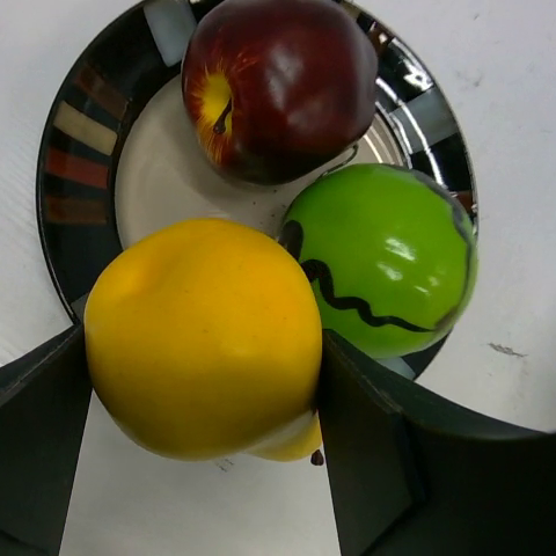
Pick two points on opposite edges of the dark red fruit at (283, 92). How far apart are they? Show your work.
Real span ≈ 7.9 cm
Edges: (183, 92), (374, 92)
Apparent span = 374 − 183 = 191 px
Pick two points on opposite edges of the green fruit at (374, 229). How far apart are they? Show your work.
Real span ≈ 7.7 cm
Edges: (343, 167), (433, 344)
Apparent span = √((433 − 343)² + (344 − 167)²) = 199 px
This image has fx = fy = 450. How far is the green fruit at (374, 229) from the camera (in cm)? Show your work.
Distance from the camera = focal length × real span ÷ apparent span = 450 × 7.7 ÷ 199 = 17.4 cm
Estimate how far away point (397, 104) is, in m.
0.239
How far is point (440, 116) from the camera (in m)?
0.239
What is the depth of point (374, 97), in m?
0.190
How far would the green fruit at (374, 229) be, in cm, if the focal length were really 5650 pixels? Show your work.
Distance from the camera = focal length × real span ÷ apparent span = 5650 × 7.7 ÷ 199 = 218.6 cm
